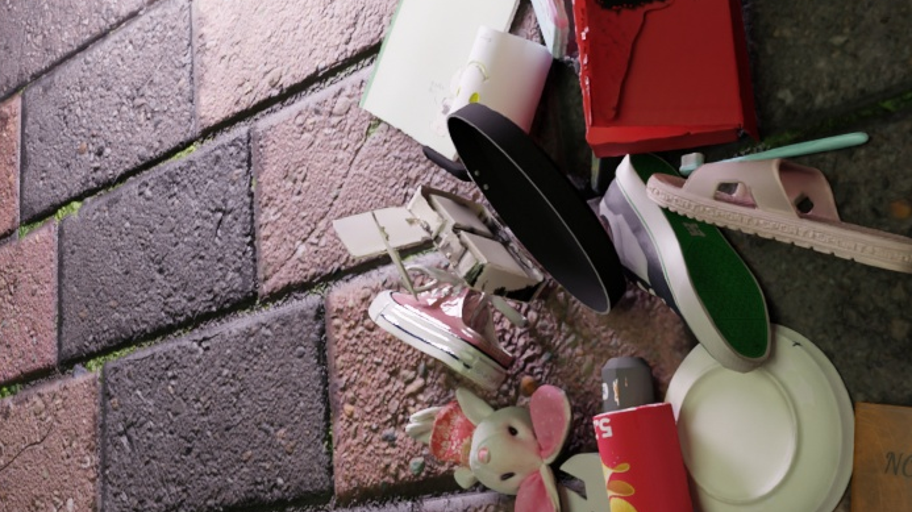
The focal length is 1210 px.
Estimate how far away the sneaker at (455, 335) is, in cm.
119.2
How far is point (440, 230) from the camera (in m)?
1.125
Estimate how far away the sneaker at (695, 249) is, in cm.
103.4
